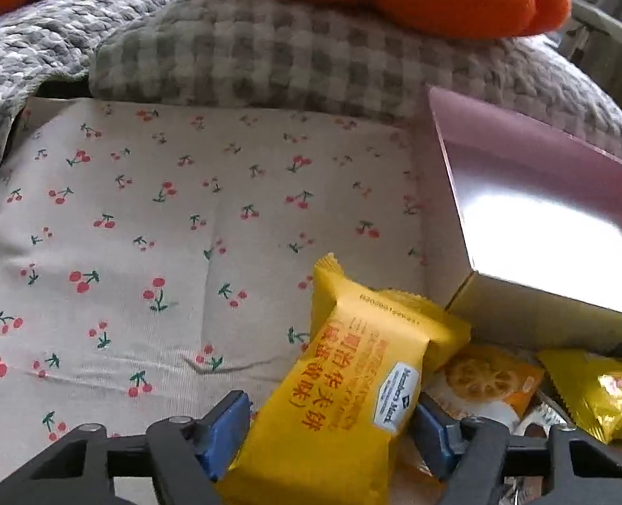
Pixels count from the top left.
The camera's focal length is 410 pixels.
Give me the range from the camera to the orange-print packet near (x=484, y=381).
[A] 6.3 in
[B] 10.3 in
A
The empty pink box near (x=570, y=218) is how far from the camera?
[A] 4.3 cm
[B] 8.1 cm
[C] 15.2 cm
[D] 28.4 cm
D
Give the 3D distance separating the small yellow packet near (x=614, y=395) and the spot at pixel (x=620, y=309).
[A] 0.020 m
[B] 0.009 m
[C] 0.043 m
C
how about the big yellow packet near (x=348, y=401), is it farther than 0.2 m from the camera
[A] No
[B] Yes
A
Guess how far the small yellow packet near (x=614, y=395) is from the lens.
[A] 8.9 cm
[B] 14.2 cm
B
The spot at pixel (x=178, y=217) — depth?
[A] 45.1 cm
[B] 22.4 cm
B
